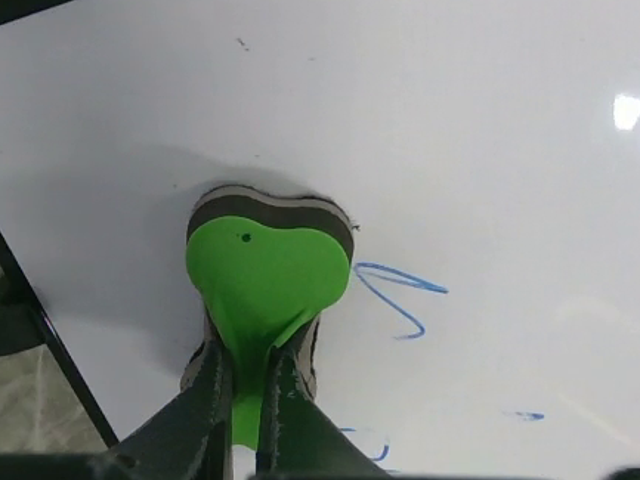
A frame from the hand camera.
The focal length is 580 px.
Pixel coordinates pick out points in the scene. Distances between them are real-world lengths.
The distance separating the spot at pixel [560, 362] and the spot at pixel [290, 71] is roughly 9.8 cm.
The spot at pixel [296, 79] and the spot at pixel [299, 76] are 0.1 cm apart.
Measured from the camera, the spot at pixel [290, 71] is 12.6 cm away.
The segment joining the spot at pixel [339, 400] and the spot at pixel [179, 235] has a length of 6.7 cm.
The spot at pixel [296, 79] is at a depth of 12.6 cm.
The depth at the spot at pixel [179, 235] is 14.8 cm.
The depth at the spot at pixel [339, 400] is 16.9 cm.
